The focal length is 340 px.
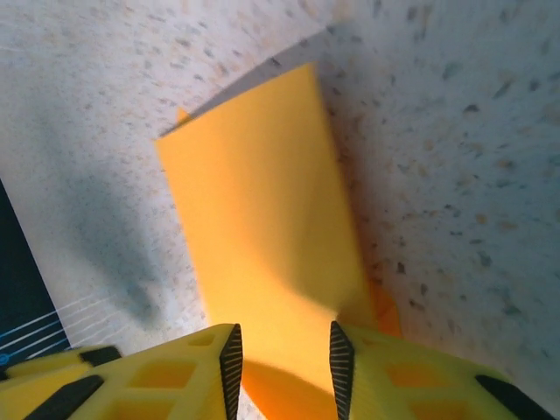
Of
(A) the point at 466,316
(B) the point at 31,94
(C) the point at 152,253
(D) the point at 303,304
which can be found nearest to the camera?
(A) the point at 466,316

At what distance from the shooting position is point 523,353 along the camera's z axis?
0.236 feet

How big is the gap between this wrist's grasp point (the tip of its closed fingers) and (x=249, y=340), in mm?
52

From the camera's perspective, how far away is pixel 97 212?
0.241m

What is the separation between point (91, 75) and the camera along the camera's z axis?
176 millimetres

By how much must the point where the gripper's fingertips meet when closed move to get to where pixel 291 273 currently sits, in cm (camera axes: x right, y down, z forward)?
(0.2, -1.6, 1.6)

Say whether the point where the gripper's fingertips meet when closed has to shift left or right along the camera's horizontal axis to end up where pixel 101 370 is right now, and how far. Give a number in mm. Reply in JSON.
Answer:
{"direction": "left", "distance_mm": 36}

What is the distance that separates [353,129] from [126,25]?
0.367ft

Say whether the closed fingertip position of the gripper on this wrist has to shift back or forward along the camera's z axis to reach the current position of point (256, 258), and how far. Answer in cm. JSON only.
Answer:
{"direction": "forward", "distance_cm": 2.7}

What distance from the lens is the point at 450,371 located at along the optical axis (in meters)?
0.064

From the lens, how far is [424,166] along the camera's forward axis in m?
0.074

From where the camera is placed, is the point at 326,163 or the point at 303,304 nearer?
the point at 326,163

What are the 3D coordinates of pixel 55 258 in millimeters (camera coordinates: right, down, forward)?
(-276, 55, 414)

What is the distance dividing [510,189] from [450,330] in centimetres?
3.8

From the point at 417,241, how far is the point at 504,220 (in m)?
0.019

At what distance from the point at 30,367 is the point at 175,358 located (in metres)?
0.182

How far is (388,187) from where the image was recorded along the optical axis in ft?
0.267

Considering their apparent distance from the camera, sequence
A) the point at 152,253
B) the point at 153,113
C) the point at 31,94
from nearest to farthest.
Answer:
the point at 153,113, the point at 152,253, the point at 31,94

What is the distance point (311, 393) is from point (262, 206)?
0.069 meters

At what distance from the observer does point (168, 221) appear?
0.168 m

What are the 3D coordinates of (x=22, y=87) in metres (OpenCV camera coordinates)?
(-0.209, -0.101, 0.274)

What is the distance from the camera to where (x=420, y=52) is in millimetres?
67

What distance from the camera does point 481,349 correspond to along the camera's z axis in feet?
0.257

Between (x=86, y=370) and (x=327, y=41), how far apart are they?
0.564 feet

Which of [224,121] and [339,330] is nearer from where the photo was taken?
[339,330]

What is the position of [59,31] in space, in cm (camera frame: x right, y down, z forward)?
(-12.2, -10.0, 18.6)

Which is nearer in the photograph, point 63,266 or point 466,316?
point 466,316
